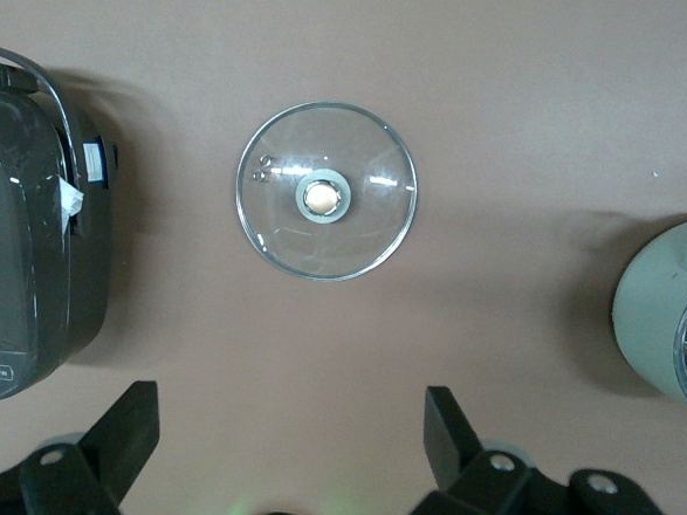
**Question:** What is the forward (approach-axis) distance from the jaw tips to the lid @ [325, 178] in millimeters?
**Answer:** 411 mm

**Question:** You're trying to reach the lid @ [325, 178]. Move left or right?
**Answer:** right

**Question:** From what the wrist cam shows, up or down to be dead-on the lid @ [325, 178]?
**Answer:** up

